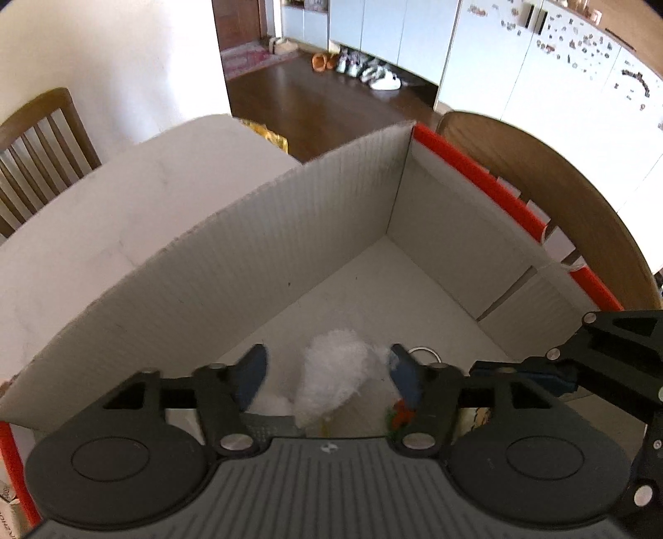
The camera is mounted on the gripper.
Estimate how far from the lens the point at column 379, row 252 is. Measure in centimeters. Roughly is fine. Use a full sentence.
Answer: Relative to the camera, the point at column 379, row 252 sits at a depth of 24 cm.
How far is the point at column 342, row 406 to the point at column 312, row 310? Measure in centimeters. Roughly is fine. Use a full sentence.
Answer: The segment joining the point at column 342, row 406 and the point at column 312, row 310 has a length of 7 cm.
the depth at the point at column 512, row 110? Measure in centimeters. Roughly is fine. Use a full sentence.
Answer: In camera coordinates, the point at column 512, row 110 has a depth of 124 cm.
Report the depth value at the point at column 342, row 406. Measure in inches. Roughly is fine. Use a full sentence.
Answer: The camera is separated from the point at column 342, row 406 by 7 in.
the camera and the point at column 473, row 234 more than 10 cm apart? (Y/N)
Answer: Y
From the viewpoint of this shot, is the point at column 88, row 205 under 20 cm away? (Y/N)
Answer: N
